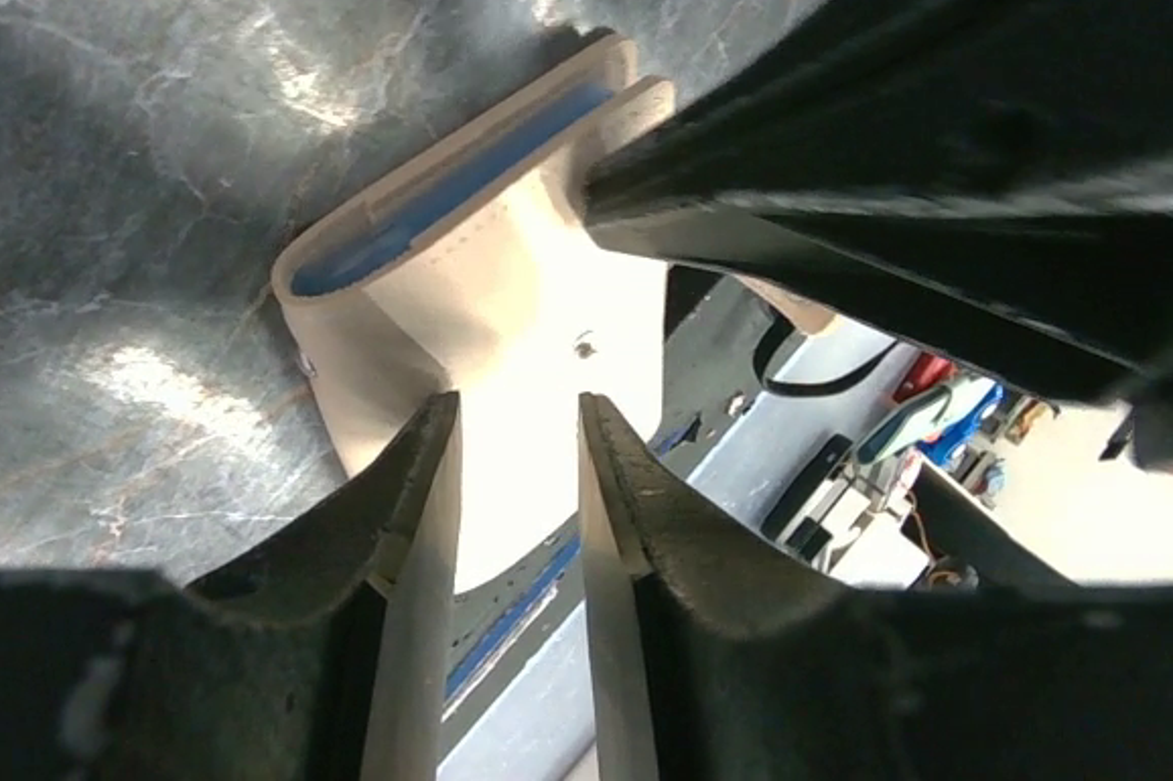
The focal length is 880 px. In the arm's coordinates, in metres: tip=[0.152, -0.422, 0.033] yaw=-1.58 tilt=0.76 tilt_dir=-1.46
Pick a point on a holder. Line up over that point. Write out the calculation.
Holder: pixel (508, 285)
Going straight down, the gripper lands at: (486, 379)
Error right in the image ≈ 0.006 m
Error up in the image ≈ 0.018 m
Image right, in the arm's axes = (cos(yaw), sin(yaw)) = (cos(-1.58), sin(-1.58)) = (-0.009, -1.000)
Image up, in the arm's axes = (-sin(yaw), cos(yaw)) = (1.000, -0.009)
Move = error right × image right + error up × image up = 0.006 × (-0.009, -1.000) + 0.018 × (1.000, -0.009) = (0.018, -0.006) m
Goal = tip + move = (0.152, -0.422) + (0.018, -0.006) = (0.170, -0.428) m
Length of the move = √(0.018² + (-0.006)²) = 0.019 m
Lined up to begin with (within 0.02 m)? 0.019 < 0.02, so yes
